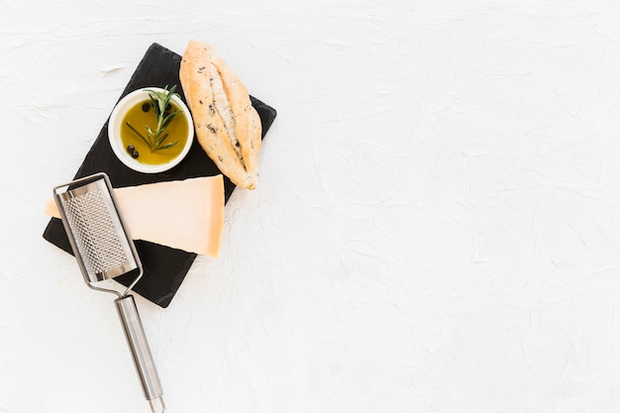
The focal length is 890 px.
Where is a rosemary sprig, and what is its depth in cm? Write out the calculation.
Pixel: (161, 120)
Endpoints: (152, 152), (166, 85)
Size in the image = sqrt((166 - 152)**2 + (152 - 85)**2) = 68 px
Real size ~ 6.8 cm
Depth = focal length * real size / size in the image = 890 * 6.8 / 68 = 89.0 cm
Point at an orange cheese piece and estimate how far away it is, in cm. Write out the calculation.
Pixel: (172, 213)
Endpoints: (46, 205), (222, 217)
Size in the image = sqrt((222 - 46)**2 + (217 - 205)**2) = 176 px
Real size ~ 18.0 cm
Depth = focal length * real size / size in the image = 890 * 18.0 / 176 = 91.0 cm
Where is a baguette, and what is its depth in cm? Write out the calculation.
Pixel: (221, 114)
Endpoints: (191, 41), (253, 187)
Size in the image = sqrt((253 - 191)**2 + (187 - 41)**2) = 159 px
Real size ~ 15.7 cm
Depth = focal length * real size / size in the image = 890 * 15.7 / 159 = 87.9 cm
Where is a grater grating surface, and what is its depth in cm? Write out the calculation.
Pixel: (94, 232)
Endpoints: (80, 195), (109, 269)
Size in the image = sqrt((109 - 80)**2 + (269 - 195)**2) = 79 px
Real size ~ 8.0 cm
Depth = focal length * real size / size in the image = 890 * 8.0 / 79 = 90.1 cm
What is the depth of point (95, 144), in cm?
92.4
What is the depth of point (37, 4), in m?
0.947
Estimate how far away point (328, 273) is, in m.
0.939
